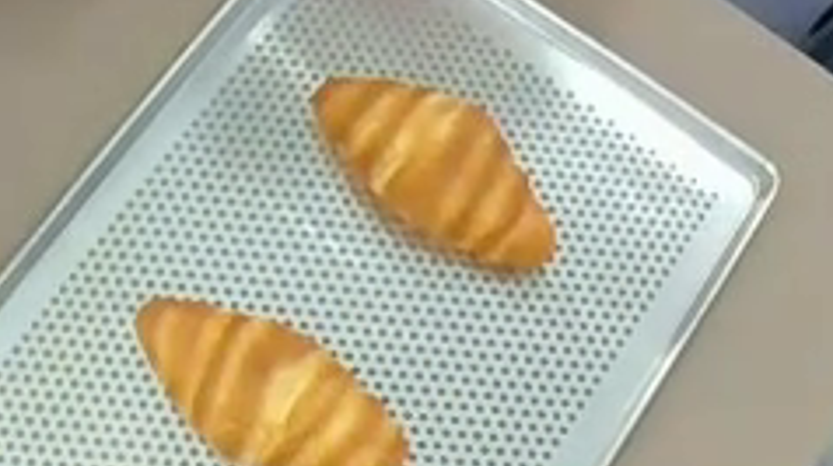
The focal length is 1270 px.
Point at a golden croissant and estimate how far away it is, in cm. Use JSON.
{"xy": [264, 390], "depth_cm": 58.7}
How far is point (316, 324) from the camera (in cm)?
64.8
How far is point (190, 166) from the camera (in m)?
0.66
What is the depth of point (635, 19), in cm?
71.0
